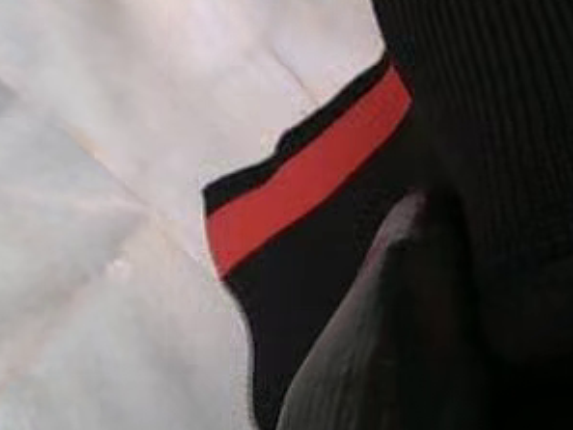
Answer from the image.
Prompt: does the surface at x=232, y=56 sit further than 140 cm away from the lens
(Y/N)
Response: N.

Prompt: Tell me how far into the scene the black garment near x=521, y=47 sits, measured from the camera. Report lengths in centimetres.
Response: Depth: 6.6 cm.

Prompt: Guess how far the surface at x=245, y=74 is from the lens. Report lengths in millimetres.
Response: Approximately 756 mm.

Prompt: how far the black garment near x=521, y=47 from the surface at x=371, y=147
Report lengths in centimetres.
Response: Just about 3.7 cm.

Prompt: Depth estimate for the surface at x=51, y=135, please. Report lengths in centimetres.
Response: Estimated at 77.6 cm.

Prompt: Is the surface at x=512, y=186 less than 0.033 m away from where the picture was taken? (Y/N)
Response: N.

